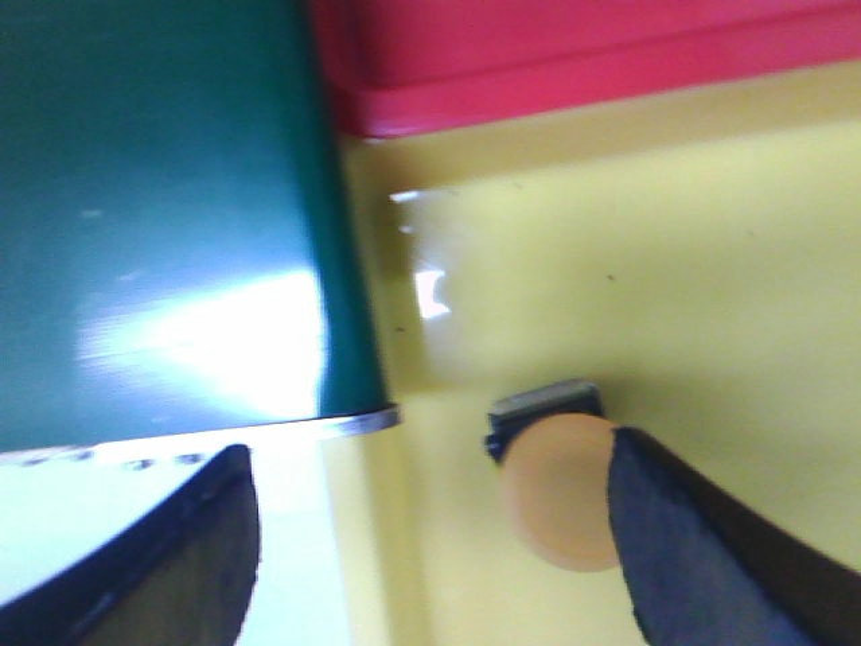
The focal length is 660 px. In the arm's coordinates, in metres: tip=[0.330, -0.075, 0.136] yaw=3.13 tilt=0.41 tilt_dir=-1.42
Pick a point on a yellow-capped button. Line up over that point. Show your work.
Yellow-capped button: at (565, 489)
Where the gripper would land: (465, 410)
Gap right in the picture ≈ 0.026 m
Gap up in the picture ≈ -0.010 m
Picture right, in the arm's axes = (cos(yaw), sin(yaw)) = (cos(3.13), sin(3.13)) = (-1.000, 0.012)
Picture up, in the arm's axes = (-sin(yaw), cos(yaw)) = (-0.012, -1.000)
Move = gap right × picture right + gap up × picture up = 0.026 × (-1.000, 0.012) + (-0.010) × (-0.012, -1.000) = (-0.026, 0.010) m
Target = tip + move = (0.330, -0.075) + (-0.026, 0.010) = (0.304, -0.065) m
Distance to move = √((-0.026)² + 0.010²) = 0.028 m
Lined up to begin with (within 0.02 m)? 0.028 ≥ 0.02, so no
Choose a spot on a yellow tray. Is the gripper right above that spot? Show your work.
Yellow tray: at (673, 269)
Where the gripper would land: (465, 410)
Gap right in the picture ≈ 0.073 m
Gap up in the picture ≈ 0.049 m
Picture right, in the arm's axes = (cos(yaw), sin(yaw)) = (cos(3.13), sin(3.13)) = (-1.000, 0.012)
Picture up, in the arm's axes = (-sin(yaw), cos(yaw)) = (-0.012, -1.000)
Move = gap right × picture right + gap up × picture up = 0.073 × (-1.000, 0.012) + 0.049 × (-0.012, -1.000) = (-0.074, -0.048) m
Target = tip + move = (0.330, -0.075) + (-0.074, -0.048) = (0.256, -0.123) m
Distance to move = √((-0.074)² + (-0.048)²) = 0.088 m
Lined up (within 0.02 m)? 0.088 ≥ 0.02, so no
